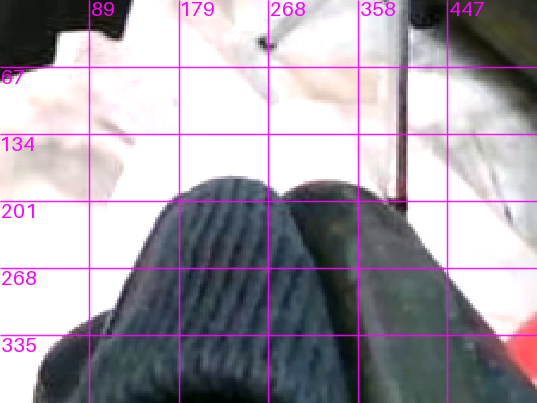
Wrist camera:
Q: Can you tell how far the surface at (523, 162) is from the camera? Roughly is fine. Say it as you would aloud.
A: one hundred thirty-two centimetres
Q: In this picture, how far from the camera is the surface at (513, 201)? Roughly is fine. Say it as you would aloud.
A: one hundred twenty-five centimetres
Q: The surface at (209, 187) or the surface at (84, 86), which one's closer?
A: the surface at (209, 187)
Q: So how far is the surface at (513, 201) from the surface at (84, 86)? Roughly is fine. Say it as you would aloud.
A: sixty-four centimetres
